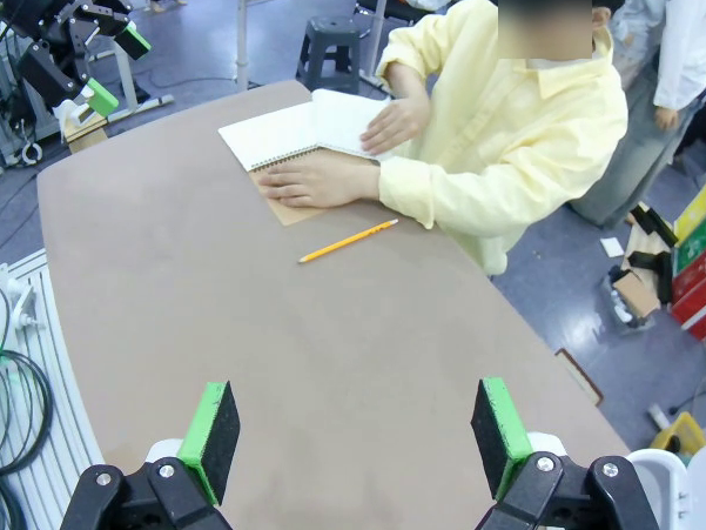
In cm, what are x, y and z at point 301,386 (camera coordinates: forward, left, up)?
(50.9, 6.4, -14.9)

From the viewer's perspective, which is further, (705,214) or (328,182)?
(705,214)

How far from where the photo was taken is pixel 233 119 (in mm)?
795

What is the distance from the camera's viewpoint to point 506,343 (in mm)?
577

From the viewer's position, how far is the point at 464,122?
718 mm

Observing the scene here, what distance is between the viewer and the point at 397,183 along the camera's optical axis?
63.7 cm

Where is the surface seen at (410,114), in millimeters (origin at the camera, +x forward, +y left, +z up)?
(716, -100, 265)

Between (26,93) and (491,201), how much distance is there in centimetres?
225.1

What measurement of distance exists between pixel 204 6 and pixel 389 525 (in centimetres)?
398.0

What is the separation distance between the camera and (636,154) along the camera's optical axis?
1572 millimetres

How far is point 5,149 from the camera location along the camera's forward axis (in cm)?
170.4

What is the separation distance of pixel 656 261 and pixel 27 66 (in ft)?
8.176

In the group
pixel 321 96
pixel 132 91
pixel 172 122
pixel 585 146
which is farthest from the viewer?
pixel 132 91

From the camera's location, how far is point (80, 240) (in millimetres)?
591

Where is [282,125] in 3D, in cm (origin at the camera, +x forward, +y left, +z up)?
(79.3, 13.8, 27.2)

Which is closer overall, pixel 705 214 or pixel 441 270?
pixel 441 270

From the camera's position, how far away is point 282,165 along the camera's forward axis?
0.682 meters

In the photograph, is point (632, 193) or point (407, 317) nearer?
point (407, 317)

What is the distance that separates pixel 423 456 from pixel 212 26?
11.211 feet

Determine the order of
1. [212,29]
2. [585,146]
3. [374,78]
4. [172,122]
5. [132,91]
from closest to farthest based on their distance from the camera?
1. [585,146]
2. [172,122]
3. [132,91]
4. [374,78]
5. [212,29]

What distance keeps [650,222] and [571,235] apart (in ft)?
2.155

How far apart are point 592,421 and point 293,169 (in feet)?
1.961

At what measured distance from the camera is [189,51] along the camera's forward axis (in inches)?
102.38
